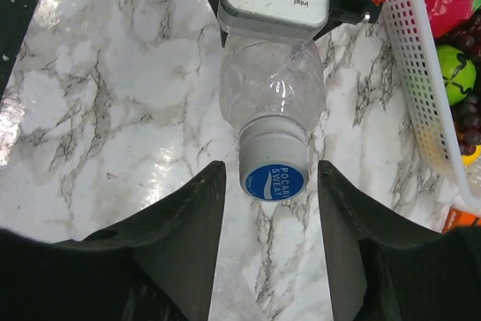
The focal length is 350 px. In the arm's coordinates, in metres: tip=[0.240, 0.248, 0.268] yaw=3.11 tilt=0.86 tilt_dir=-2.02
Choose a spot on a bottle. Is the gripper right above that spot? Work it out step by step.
Bottle: pixel (271, 82)
Going straight down, the gripper lands at: (270, 169)
Gap right in the picture ~ 0.008 m
Gap up in the picture ~ 0.037 m
Picture right, in the arm's axes = (cos(yaw), sin(yaw)) = (cos(3.11), sin(3.11)) = (-1.000, 0.032)
Picture up, in the arm's axes = (-sin(yaw), cos(yaw)) = (-0.032, -1.000)
Move = gap right * picture right + gap up * picture up = 0.008 * (-1.000, 0.032) + 0.037 * (-0.032, -1.000) = (-0.009, -0.037) m
Goal = tip + move = (0.240, 0.248) + (-0.009, -0.037) = (0.231, 0.211) m
Distance to move = sqrt((-0.009)**2 + (-0.037)**2) = 0.038 m
Lined up (within 0.02 m)? 0.038 >= 0.02, so no
